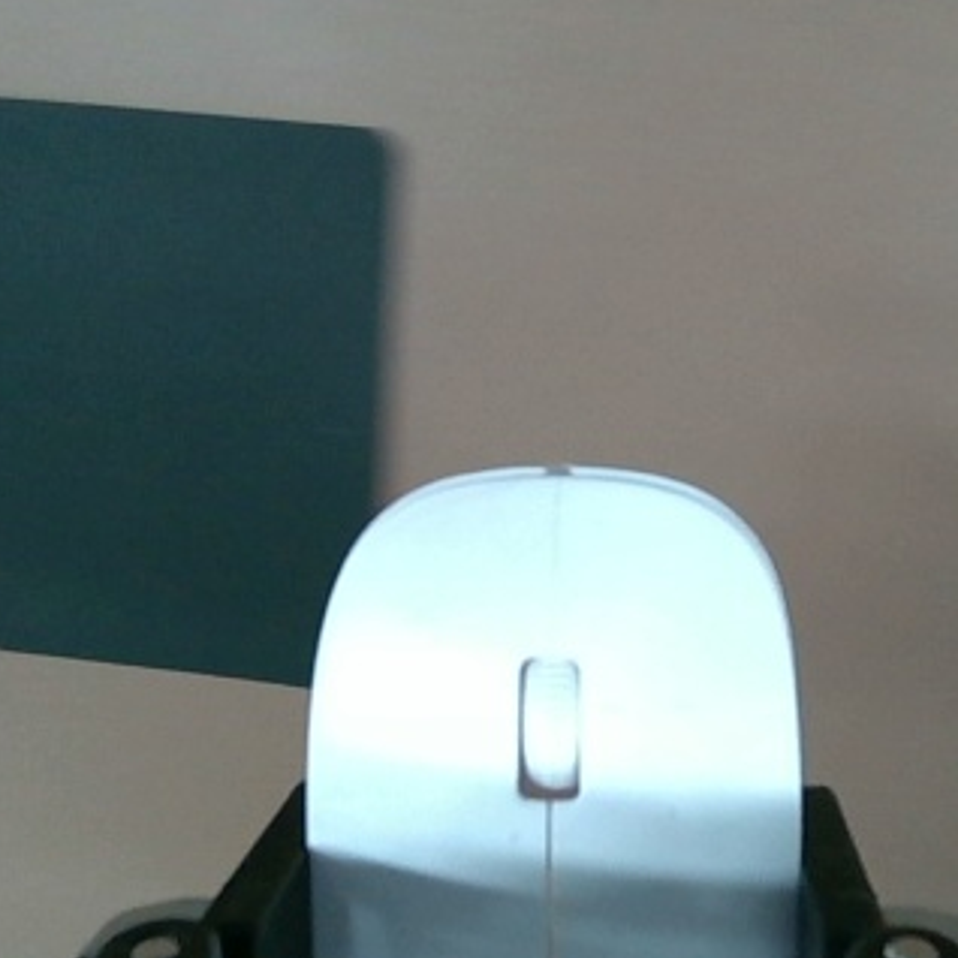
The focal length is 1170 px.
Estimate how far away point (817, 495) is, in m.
0.415
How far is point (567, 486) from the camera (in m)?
0.133
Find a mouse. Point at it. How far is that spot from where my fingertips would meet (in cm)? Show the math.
Where the fingertips would meet: pixel (562, 879), depth ≈ 16.4 cm
Mouse: pixel (555, 712), depth ≈ 13.1 cm
Ahead = object depth - fingertip depth = 13.1 - 16.4 = -3.3 cm
Right of the fingertips ≈ 0.1 cm
Down from the fingertips ≈ -3.2 cm
Distance = sqrt(ahead^2 + right^2 + down^2) = sqrt((-3.3)^2 + 0.1^2 + (-3.2)^2) = 4.6 cm
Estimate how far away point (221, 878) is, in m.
0.467
